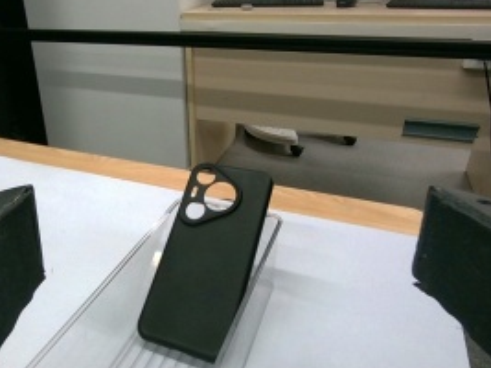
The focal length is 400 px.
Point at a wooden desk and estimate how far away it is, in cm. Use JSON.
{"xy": [370, 72], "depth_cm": 133.2}
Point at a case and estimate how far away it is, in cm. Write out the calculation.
Pixel: (206, 258)
Edges: (176, 348), (241, 168)
Size in the image = √((241 - 176)² + (348 - 168)²) = 191 px
Real size ≈ 16.0 cm
Distance = focal length × real size / size in the image = 400 × 16.0 / 191 = 33.5 cm
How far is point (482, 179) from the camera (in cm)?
161.3
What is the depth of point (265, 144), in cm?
221.1
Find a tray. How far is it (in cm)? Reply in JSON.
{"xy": [78, 341], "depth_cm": 25.6}
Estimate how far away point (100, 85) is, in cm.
176.4
